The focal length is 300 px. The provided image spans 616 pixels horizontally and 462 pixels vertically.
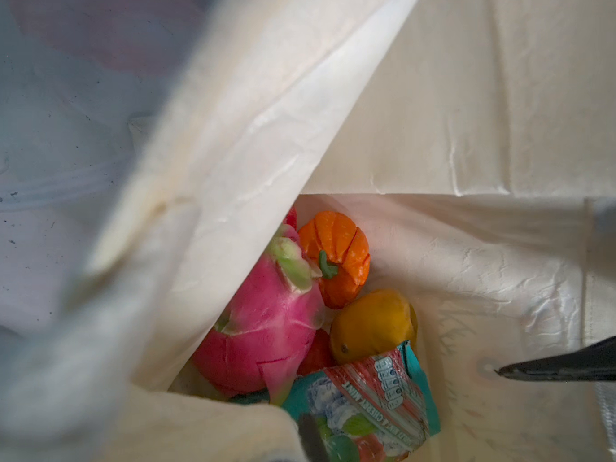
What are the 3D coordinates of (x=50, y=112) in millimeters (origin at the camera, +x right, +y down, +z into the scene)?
(-193, -82, 222)

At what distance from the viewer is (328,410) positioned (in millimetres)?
181

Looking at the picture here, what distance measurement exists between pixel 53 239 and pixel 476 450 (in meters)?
0.37

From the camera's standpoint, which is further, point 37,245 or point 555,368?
point 37,245

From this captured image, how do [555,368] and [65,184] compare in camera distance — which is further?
[65,184]

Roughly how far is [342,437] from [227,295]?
0.466ft

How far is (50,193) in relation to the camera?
0.22m

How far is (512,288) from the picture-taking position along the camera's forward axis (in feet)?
0.76

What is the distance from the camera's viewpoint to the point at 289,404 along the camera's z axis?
0.593 feet

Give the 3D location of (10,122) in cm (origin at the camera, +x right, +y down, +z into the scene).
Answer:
(-21.5, -7.3, 21.1)

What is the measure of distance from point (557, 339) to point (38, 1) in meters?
0.44

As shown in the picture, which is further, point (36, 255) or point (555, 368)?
point (36, 255)

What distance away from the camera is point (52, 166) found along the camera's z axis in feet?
0.73

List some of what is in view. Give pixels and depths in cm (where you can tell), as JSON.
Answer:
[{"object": "teal snack packet", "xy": [368, 403], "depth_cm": 18.5}, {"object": "yellow fruit", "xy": [374, 324]}, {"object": "magenta dragon fruit", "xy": [265, 328], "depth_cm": 16.6}, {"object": "orange fruit", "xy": [337, 254], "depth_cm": 20.0}]

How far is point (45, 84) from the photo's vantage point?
220mm

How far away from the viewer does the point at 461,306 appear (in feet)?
0.80

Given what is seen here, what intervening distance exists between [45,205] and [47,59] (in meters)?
0.10

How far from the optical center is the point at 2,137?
0.21 m
